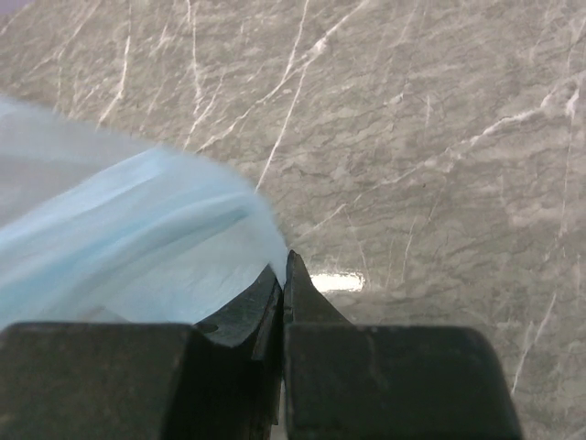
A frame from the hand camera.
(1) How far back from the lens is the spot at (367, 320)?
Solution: The spot at (367, 320) is at a depth of 0.253 m.
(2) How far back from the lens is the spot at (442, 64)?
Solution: The spot at (442, 64) is at a depth of 0.292 m.
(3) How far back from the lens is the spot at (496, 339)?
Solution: The spot at (496, 339) is at a depth of 0.221 m.
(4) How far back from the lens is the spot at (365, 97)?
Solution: The spot at (365, 97) is at a depth of 0.310 m.
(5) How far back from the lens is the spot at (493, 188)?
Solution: The spot at (493, 188) is at a depth of 0.249 m.
